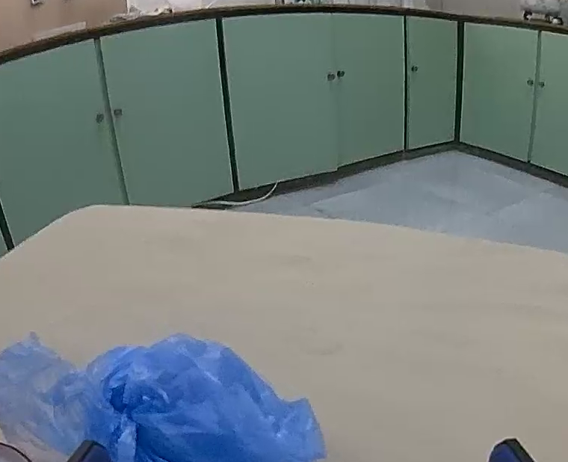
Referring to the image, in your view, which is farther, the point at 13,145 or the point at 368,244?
the point at 13,145

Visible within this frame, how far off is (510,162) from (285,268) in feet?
7.200

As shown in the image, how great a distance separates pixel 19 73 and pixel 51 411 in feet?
4.661

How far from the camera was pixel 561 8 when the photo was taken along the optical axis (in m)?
1.883

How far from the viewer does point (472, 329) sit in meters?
0.246

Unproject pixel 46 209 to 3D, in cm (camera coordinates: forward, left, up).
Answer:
(139.7, 79.3, 10.1)

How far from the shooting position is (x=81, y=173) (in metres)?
1.433

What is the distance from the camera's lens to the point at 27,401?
5.70 inches

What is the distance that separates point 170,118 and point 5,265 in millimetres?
1244

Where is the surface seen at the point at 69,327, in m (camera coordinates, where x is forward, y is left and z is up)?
(0.283, 0.147, -0.060)

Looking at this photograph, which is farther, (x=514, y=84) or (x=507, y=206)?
(x=514, y=84)

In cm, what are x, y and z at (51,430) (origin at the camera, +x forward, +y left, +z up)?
(14.2, 8.8, -6.9)

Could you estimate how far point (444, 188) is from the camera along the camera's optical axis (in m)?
1.892

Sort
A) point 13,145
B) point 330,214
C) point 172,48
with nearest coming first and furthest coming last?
point 13,145
point 172,48
point 330,214

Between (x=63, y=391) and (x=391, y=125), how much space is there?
2.130 meters

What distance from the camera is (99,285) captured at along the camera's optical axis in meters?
0.330

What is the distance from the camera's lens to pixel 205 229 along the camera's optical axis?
400 millimetres

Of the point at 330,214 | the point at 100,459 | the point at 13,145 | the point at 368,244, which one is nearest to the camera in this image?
the point at 100,459

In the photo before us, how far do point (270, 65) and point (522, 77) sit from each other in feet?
4.000

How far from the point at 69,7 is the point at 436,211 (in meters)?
1.554

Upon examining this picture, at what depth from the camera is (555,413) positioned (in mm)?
179

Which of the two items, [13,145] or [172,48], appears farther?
[172,48]

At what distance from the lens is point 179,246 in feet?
1.235
